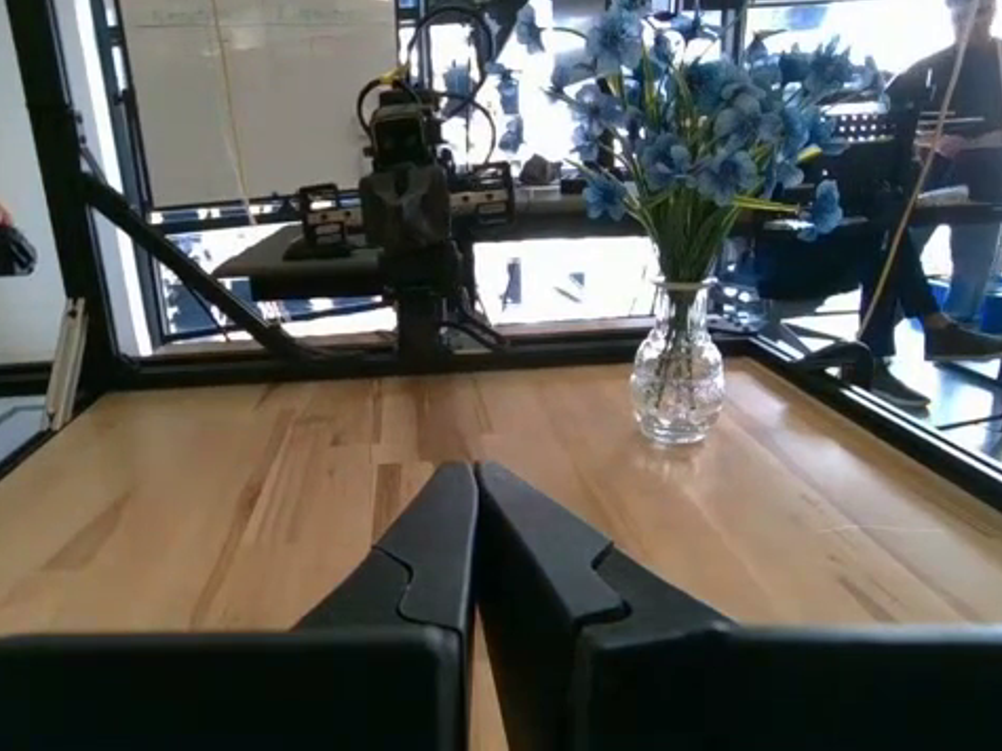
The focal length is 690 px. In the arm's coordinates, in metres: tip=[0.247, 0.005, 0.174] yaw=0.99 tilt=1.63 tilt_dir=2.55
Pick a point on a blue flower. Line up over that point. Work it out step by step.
Blue flower: pixel (726, 180)
Spot straight below the gripper: below the image
Offset right in the image ~ 0.187 m
Offset up in the image ~ 0.347 m
Image right, in the arm's axes = (cos(yaw), sin(yaw)) = (cos(0.99), sin(0.99)) = (0.549, 0.836)
Image up, in the arm's axes = (-sin(yaw), cos(yaw)) = (-0.836, 0.549)
Move = offset right * image right + offset up * image up = 0.187 * (0.549, 0.836) + 0.347 * (-0.836, 0.549) = (-0.187, 0.347) m
Target = tip + move = (0.247, 0.005) + (-0.187, 0.347) = (0.060, 0.352) m
Length of the move = sqrt((-0.187)**2 + 0.347**2) = 0.394 m
Lined up before the move (within 0.02 m)? 0.394 >= 0.02, so no
